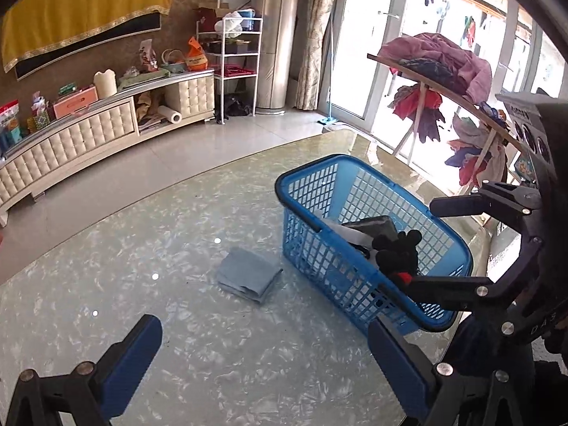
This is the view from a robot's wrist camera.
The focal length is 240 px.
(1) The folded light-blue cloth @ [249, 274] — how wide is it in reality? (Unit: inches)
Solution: 3.4 in.
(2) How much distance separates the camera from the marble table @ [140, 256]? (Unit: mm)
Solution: 359 mm.
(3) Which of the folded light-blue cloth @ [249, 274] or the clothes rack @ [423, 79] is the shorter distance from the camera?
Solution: The folded light-blue cloth.
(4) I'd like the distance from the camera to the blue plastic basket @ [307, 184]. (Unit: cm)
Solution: 33.5 cm.
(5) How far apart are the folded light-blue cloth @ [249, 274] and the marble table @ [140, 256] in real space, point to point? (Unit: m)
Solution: 0.182 m.
